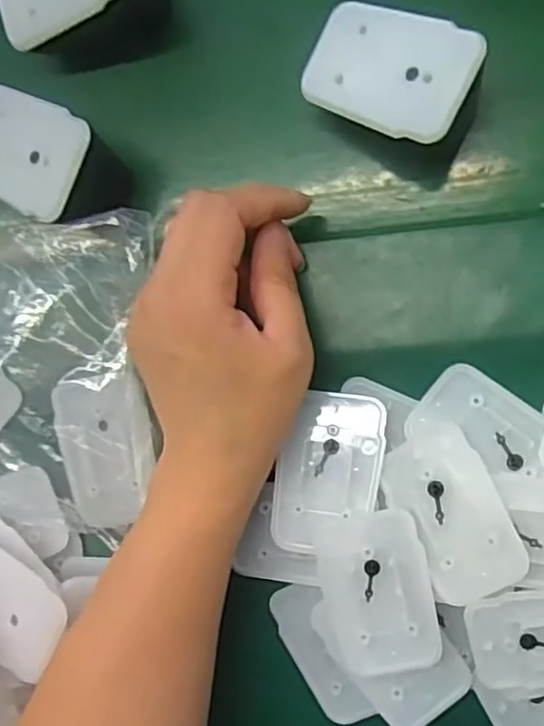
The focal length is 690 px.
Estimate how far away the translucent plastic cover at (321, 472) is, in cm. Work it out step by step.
Edge pixels: (334, 392), (311, 554)
True size: about 7.0 cm
Apparent size = sqrt((334 - 311)^2 + (554 - 392)^2) = 164 px
Distance from the camera = focal length * true size / apparent size = 690 * 7.0 / 164 = 29.5 cm
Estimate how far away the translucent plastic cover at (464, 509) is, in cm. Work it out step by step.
Edge pixels: (412, 413), (507, 587)
True size: about 8.1 cm
Apparent size = sqrt((507 - 412)^2 + (587 - 413)^2) = 198 px
Distance from the camera = focal length * true size / apparent size = 690 * 8.1 / 198 = 28.2 cm
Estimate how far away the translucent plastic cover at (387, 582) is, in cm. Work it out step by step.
Edge pixels: (360, 513), (389, 674)
True size: about 6.9 cm
Apparent size = sqrt((389 - 360)^2 + (674 - 513)^2) = 164 px
Distance from the camera = focal length * true size / apparent size = 690 * 6.9 / 164 = 29.0 cm
